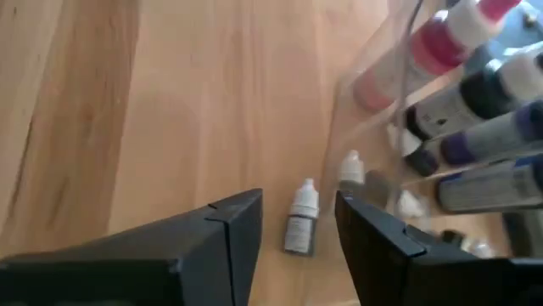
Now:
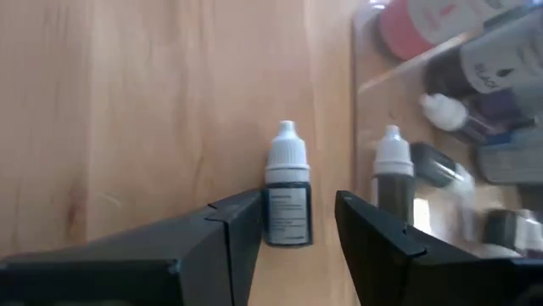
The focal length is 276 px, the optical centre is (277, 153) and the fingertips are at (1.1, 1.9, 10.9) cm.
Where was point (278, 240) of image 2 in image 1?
[290, 248]
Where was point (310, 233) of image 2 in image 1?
[311, 246]
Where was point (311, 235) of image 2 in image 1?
[312, 247]
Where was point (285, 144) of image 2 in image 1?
[305, 192]
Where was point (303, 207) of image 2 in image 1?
[309, 230]
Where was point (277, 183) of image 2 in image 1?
[296, 214]
